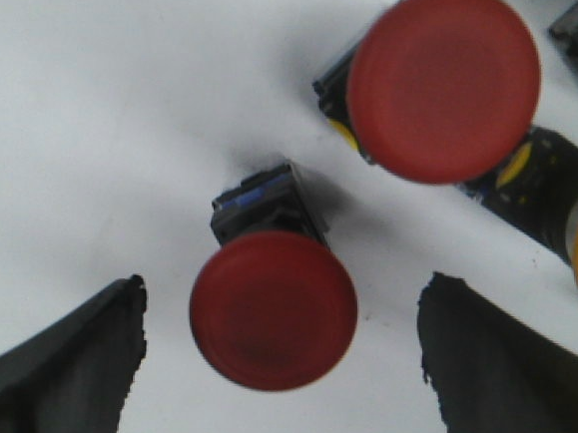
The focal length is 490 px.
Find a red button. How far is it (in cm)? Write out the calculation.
Pixel: (442, 90)
Edge pixels: (348, 85), (539, 85)
Span in pixels = 539 - 348 = 191 px
Real span ≈ 3.8 cm
Depth = focal length × real span / span in pixels = 490 × 3.8 / 191 = 9.7 cm
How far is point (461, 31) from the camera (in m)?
0.096
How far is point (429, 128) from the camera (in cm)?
10.1
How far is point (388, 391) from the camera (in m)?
0.206
